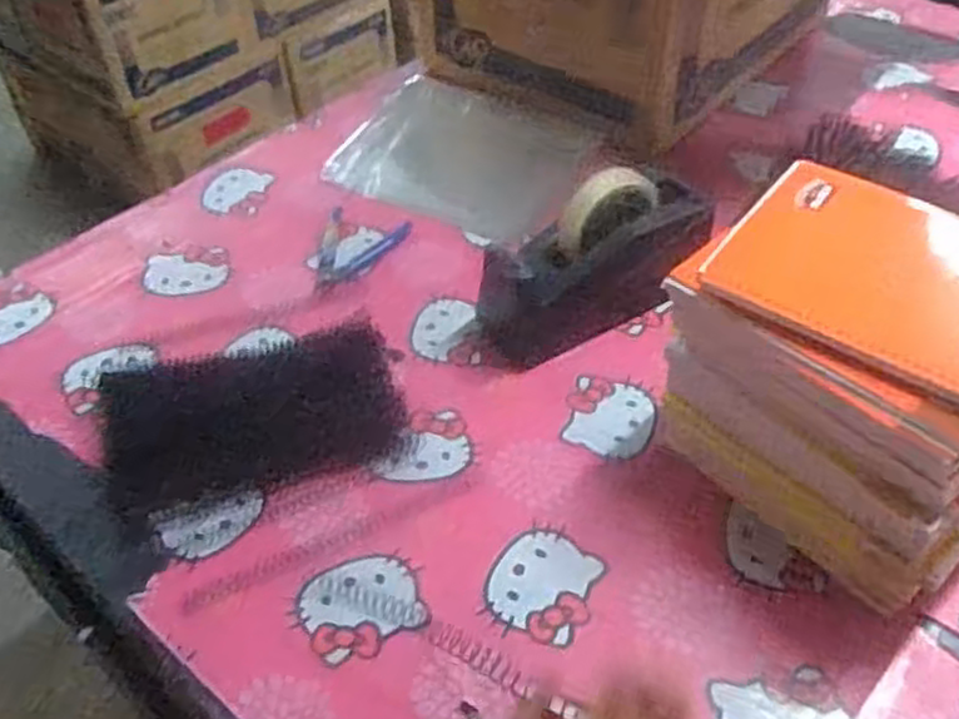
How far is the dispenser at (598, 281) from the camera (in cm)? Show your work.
Opposite edges: (476, 321), (714, 214)
True span: about 22.3 cm
Span in pixels = sqrt((714 - 476)^2 + (321 - 214)^2) = 261 px
Focal length: about 890 px
Depth = focal length * true span / span in pixels = 890 * 22.3 / 261 = 76.0 cm
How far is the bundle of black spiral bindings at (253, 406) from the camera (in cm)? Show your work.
Opposite edges: (103, 458), (402, 395)
True span: about 24.7 cm
Span in pixels = sqrt((402 - 103)^2 + (458 - 395)^2) = 306 px
Depth = focal length * true span / span in pixels = 890 * 24.7 / 306 = 71.8 cm
